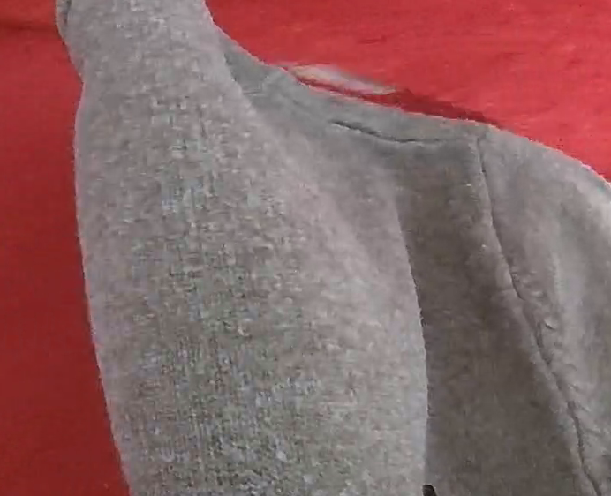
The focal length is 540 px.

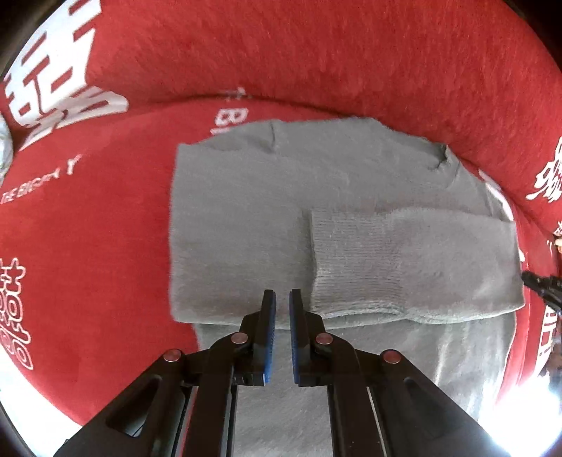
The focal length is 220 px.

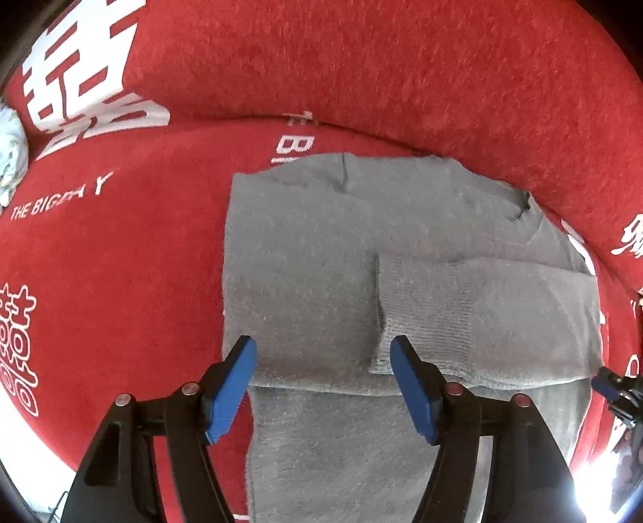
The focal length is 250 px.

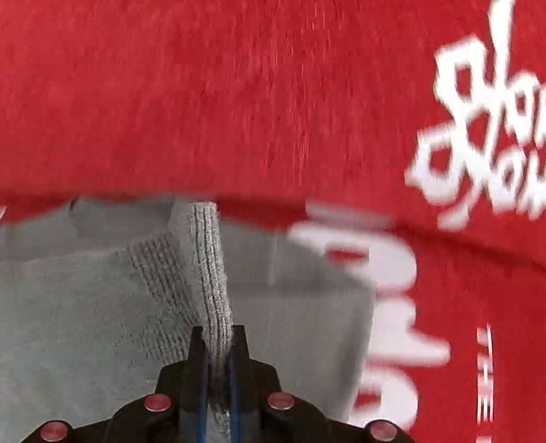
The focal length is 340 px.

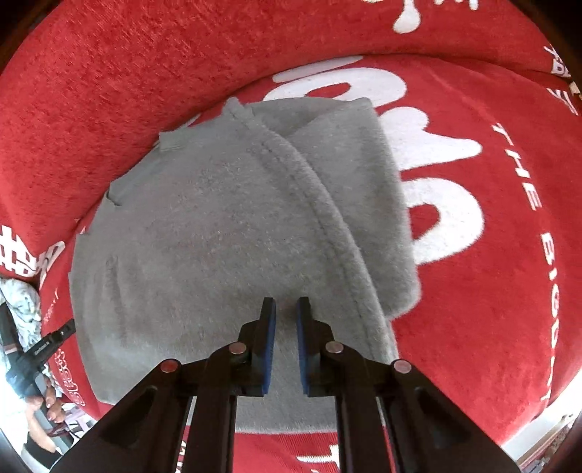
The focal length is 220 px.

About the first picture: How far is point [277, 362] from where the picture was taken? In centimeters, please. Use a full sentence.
Looking through the camera, point [277, 362] is about 8.4 cm away.

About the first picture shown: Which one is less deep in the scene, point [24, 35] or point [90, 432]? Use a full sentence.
Between point [90, 432] and point [24, 35], the nearer to the camera turns out to be point [90, 432].

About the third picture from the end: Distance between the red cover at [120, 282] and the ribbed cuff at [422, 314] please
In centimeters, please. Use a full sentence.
The red cover at [120, 282] and the ribbed cuff at [422, 314] sit about 25.9 cm from each other.

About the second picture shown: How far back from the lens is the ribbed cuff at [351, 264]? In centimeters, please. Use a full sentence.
The camera is separated from the ribbed cuff at [351, 264] by 14.6 cm.

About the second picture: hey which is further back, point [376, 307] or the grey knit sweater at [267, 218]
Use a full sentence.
Of point [376, 307] and the grey knit sweater at [267, 218], the one farther from the camera is the grey knit sweater at [267, 218].

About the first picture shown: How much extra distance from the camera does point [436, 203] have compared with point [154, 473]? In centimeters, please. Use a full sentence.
With point [154, 473] set to zero depth, point [436, 203] sits at 8.1 cm.

